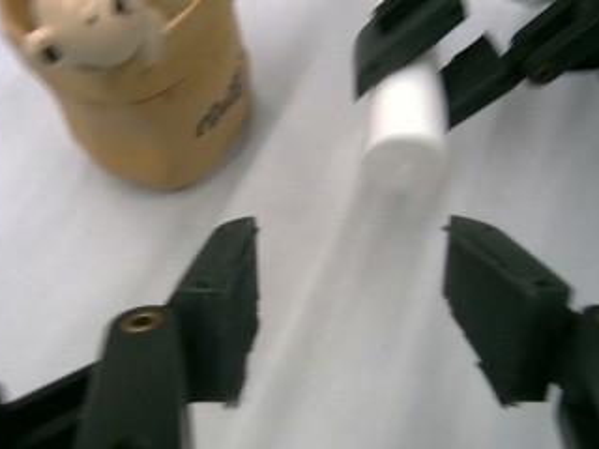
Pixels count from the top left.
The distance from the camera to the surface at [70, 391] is 2.5 in.
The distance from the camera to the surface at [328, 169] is 7.6 in.
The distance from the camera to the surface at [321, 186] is 7.5 in.
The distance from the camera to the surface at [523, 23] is 8.8 in.
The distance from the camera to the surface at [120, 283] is 6.9 in.
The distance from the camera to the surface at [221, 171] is 7.6 in.
